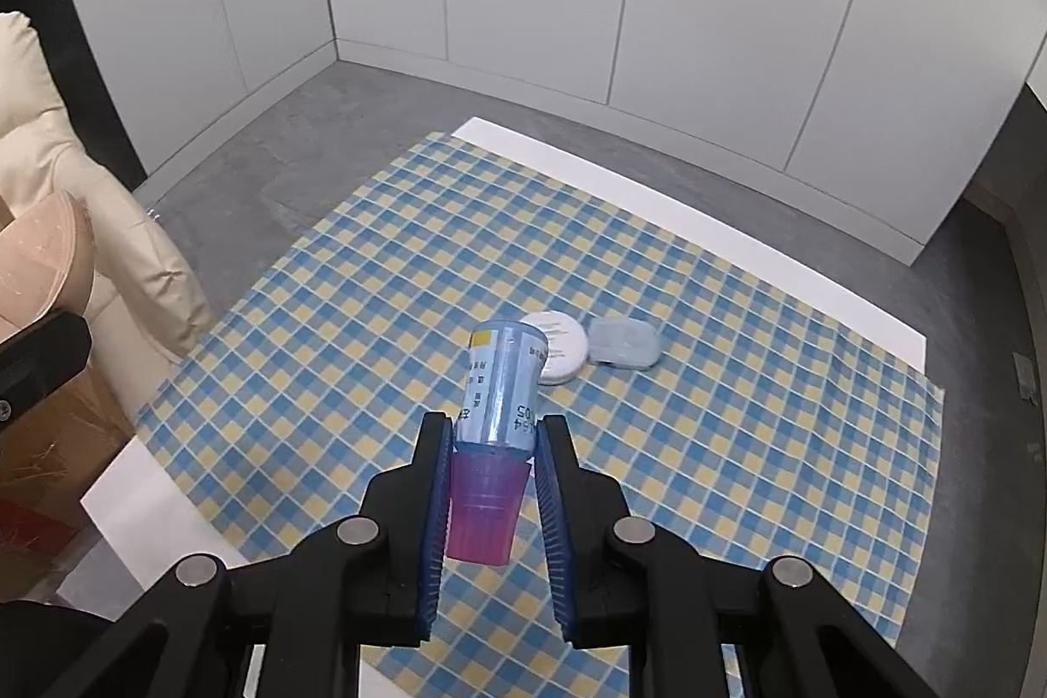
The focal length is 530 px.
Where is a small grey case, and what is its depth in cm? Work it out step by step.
Pixel: (628, 344)
Opposite edges: (589, 343), (660, 343)
Size in pixels = 660 - 589 = 71 px
True size ≈ 5.3 cm
Distance = focal length * true size / size in pixels = 530 * 5.3 / 71 = 39.6 cm
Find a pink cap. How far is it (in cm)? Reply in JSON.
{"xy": [485, 479], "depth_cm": 10.8}
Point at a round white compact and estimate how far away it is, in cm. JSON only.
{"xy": [566, 336], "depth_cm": 37.5}
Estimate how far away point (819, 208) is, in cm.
110.4
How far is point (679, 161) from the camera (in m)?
1.24
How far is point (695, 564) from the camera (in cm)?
6.7
